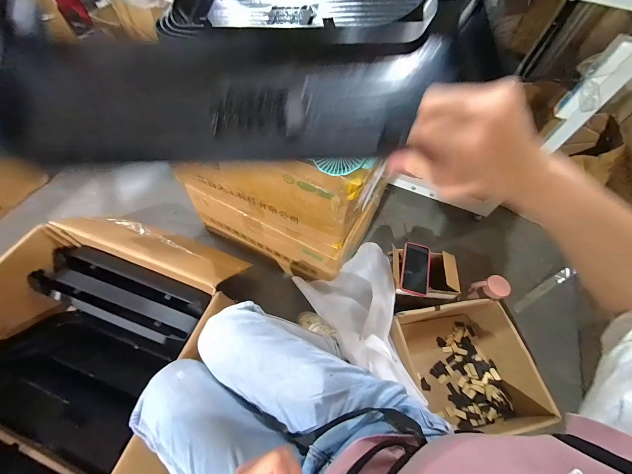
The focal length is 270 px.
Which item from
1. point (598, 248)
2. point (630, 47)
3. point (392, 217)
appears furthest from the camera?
point (392, 217)

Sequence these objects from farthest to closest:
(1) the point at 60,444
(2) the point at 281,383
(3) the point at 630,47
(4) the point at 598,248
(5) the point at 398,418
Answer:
(1) the point at 60,444 > (3) the point at 630,47 > (2) the point at 281,383 > (5) the point at 398,418 > (4) the point at 598,248

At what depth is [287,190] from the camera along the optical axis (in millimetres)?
623

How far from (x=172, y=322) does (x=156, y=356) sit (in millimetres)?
177

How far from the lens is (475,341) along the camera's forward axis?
35.62 inches

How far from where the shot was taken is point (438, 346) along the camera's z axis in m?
0.87

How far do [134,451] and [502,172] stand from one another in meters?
0.72

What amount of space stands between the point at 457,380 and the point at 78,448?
1036 mm

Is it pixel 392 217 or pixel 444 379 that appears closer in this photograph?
pixel 444 379

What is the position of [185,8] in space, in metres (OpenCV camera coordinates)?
(-0.259, -0.453, 0.538)

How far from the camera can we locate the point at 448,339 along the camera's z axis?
0.88 meters

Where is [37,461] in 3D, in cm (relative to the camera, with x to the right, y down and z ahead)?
(-69.8, 56.4, 68.2)

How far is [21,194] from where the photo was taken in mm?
1072

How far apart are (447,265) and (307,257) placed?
0.42 m

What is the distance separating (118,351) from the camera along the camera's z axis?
0.78 metres

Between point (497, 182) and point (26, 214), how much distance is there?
1569 millimetres

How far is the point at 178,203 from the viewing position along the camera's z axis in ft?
3.65

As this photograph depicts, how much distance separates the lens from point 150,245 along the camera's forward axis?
761mm

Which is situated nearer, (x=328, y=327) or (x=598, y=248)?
(x=598, y=248)

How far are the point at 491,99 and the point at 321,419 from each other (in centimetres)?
49.2

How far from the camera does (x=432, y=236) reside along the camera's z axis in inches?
42.50

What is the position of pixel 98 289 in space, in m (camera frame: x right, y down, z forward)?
(-0.583, 0.141, 0.726)

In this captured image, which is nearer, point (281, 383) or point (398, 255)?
point (281, 383)
